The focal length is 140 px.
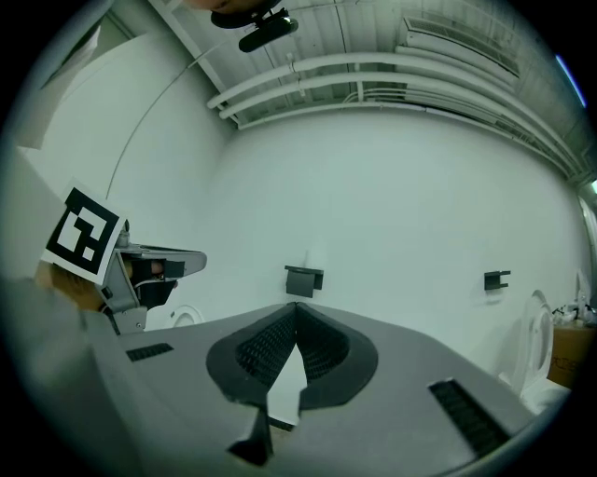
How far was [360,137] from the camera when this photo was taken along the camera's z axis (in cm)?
83.6

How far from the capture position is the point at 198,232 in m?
1.011

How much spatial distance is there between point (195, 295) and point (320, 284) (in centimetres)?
89.3

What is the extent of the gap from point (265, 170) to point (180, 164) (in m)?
0.732

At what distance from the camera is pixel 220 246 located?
88.6 cm

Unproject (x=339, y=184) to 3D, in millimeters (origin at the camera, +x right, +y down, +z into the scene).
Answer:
(221, -298, 768)

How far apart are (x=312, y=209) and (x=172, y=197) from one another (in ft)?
3.527

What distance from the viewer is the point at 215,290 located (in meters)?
0.795

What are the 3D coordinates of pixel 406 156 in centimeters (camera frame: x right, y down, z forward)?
(66.4, -50.2, 69.4)

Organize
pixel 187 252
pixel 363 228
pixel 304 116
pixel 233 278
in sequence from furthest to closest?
pixel 304 116
pixel 233 278
pixel 363 228
pixel 187 252

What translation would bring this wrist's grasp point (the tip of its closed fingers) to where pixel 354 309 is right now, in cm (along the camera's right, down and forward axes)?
(24.2, 26.8, 45.1)

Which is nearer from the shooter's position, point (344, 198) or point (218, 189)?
point (344, 198)

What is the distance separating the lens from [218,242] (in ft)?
2.959

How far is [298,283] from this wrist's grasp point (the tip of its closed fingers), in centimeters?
50.3

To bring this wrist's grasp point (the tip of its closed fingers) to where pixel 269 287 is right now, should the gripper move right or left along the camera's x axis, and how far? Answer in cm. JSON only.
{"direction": "left", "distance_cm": 15.6}

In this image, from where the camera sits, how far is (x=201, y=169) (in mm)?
1079

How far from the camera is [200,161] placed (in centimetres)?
104.6

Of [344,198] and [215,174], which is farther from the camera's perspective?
[215,174]

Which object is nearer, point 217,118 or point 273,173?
point 273,173

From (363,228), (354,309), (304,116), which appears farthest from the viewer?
(304,116)

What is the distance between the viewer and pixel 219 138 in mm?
1199

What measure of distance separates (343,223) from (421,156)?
712mm

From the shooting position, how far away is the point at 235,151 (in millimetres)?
1215

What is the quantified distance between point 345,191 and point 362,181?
0.392 ft

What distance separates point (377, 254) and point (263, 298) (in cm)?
60.3

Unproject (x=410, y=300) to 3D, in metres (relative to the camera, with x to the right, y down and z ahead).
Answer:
(0.483, 0.279, 0.494)

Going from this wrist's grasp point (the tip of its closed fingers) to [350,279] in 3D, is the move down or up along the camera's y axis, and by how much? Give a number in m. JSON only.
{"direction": "down", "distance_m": 0.143}
